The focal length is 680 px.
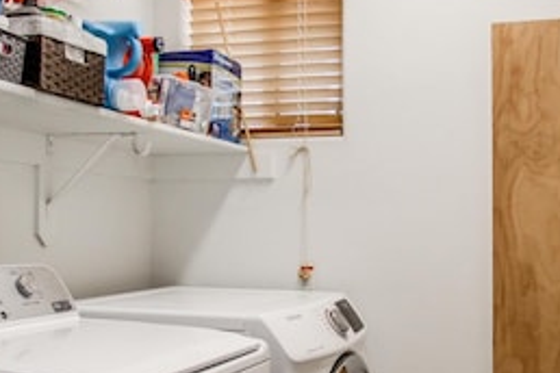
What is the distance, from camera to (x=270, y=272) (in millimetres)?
2592

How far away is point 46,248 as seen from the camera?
2155 mm

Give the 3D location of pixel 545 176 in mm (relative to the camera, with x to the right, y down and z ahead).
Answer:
(890, -31, 2221)

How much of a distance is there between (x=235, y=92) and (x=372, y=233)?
717 mm

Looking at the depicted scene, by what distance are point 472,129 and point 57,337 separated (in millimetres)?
1537

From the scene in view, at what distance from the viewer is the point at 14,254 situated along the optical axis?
2.02m

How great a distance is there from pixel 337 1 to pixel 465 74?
589 millimetres

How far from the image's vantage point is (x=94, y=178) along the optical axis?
2.42 metres

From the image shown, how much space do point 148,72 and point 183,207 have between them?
2.34 feet

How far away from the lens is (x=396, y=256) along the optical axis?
8.00 ft

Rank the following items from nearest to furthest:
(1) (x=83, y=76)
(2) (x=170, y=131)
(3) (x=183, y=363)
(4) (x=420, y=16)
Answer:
(3) (x=183, y=363) < (1) (x=83, y=76) < (2) (x=170, y=131) < (4) (x=420, y=16)

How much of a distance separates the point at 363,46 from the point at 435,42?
10.3 inches

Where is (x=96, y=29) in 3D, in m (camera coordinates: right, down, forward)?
(-0.49, -0.43, 1.94)

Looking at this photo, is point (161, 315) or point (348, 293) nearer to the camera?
point (161, 315)

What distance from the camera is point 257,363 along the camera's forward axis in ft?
5.19

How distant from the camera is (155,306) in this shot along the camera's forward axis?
1.99m

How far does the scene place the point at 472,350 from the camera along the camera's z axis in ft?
7.62

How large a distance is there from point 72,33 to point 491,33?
55.6 inches

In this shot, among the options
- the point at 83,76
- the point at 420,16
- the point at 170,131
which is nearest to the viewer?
the point at 83,76

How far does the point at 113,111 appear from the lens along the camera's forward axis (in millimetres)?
1829

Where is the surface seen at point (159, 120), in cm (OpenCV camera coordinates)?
(-35, -19, 208)

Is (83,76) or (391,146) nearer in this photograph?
(83,76)

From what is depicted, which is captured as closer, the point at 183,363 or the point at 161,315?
the point at 183,363
